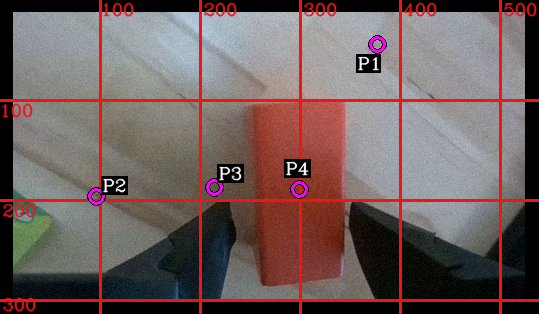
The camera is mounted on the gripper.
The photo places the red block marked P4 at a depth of 0.10 m.
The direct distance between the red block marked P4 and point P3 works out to 0.04 m.
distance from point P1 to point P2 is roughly 0.13 m
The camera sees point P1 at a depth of 0.12 m.
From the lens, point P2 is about 0.11 m away.
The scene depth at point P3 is 0.12 m.
